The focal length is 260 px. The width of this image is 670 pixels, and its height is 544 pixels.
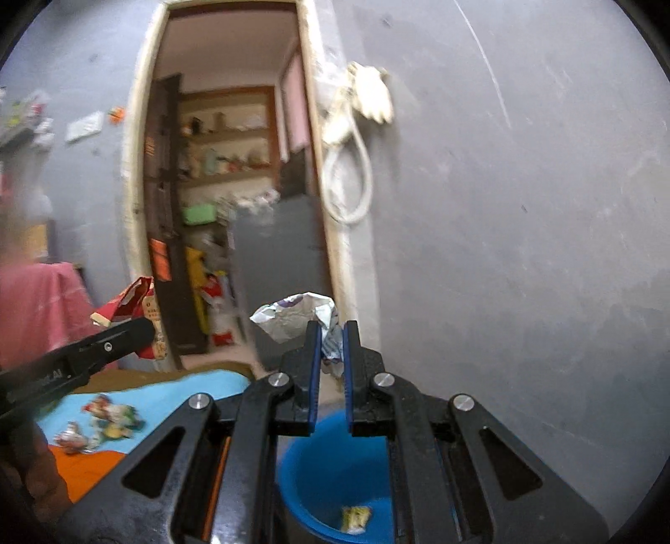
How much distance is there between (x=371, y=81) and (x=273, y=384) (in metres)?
0.80

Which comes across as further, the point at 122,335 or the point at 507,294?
the point at 507,294

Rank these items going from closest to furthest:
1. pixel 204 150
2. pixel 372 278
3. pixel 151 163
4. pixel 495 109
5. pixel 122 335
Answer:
1. pixel 122 335
2. pixel 495 109
3. pixel 372 278
4. pixel 151 163
5. pixel 204 150

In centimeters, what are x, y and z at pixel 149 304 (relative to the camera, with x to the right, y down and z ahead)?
(-11.2, 2.3, 12.9)

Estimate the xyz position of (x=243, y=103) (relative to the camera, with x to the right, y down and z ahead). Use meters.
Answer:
(-0.761, -1.438, 1.836)

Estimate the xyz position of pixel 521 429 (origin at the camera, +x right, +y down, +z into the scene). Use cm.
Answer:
(43.9, 37.4, 37.6)

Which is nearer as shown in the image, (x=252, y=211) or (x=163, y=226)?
(x=252, y=211)

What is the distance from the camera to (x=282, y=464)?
0.26m

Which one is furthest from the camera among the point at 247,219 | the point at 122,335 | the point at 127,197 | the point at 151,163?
the point at 151,163

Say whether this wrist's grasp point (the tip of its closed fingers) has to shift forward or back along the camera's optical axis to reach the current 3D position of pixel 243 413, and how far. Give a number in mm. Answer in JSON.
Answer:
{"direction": "back", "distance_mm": 69}

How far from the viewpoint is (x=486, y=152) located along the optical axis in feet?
1.35

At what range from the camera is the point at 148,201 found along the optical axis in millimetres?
744

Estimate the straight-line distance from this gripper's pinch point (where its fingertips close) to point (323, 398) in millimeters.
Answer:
1000

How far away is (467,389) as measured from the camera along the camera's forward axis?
556 mm

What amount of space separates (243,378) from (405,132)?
69.5cm

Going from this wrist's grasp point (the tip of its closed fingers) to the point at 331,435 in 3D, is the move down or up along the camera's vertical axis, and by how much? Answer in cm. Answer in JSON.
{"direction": "down", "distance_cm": 22.9}

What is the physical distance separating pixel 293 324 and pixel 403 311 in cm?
73.1

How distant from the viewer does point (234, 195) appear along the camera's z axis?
1.92 meters

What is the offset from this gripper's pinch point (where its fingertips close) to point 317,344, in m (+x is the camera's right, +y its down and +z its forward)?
(-0.006, -0.006, -0.032)

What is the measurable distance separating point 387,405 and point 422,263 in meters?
0.66

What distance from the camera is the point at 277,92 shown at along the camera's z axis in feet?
5.92

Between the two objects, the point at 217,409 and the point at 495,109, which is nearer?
the point at 217,409

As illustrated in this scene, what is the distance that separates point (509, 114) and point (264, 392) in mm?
549

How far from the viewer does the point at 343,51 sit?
0.79 meters

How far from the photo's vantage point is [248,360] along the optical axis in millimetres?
1376

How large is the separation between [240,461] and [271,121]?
7.396 ft

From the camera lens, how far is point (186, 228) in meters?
1.64
